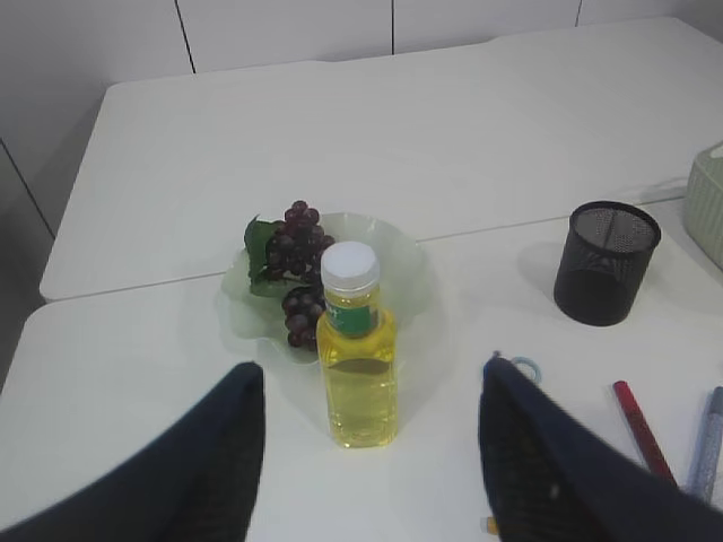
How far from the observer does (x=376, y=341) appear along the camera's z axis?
40.9 centimetres

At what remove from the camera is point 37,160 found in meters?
1.155

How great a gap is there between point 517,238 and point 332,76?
54.1 cm

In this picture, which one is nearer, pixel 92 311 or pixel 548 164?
pixel 92 311

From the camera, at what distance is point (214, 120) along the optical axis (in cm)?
94.3

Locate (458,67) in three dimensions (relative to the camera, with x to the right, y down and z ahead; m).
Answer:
(0.181, -0.352, 1.054)

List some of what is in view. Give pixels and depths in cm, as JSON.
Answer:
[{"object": "plate", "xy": [414, 296], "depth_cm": 58.1}]

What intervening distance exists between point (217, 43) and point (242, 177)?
38.9 cm

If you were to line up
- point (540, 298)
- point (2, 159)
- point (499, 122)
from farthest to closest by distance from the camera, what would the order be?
point (2, 159), point (499, 122), point (540, 298)

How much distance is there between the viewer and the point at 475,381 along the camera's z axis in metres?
0.539

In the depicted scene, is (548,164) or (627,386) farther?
(548,164)

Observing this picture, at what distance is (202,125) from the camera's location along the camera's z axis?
3.059ft

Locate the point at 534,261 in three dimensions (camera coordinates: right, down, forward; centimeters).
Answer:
(20.3, 1.0, 65.7)

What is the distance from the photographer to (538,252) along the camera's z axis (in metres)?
0.668

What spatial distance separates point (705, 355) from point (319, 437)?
383 mm

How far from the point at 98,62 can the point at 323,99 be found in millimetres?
435

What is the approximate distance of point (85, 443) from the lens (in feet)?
1.673

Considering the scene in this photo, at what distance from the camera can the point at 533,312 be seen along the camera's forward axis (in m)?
0.599
